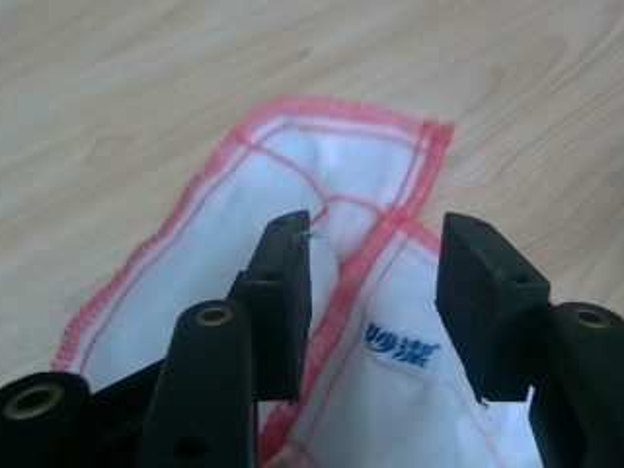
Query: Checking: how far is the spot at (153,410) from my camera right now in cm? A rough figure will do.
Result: 5
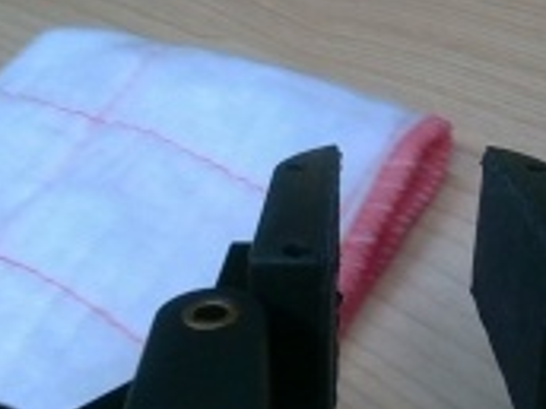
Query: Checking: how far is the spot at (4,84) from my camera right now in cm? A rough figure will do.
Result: 22
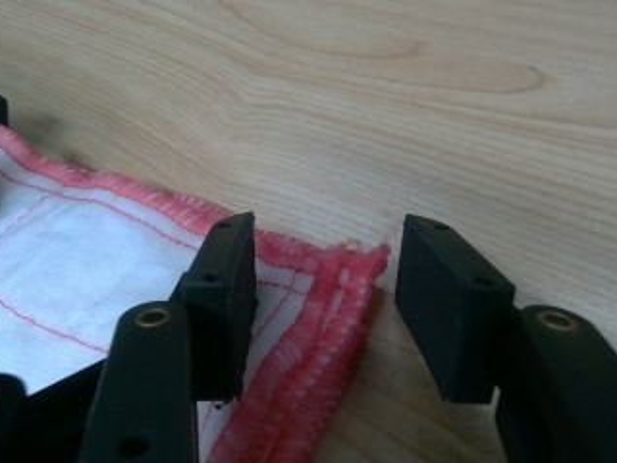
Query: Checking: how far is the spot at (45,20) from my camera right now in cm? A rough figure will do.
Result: 21
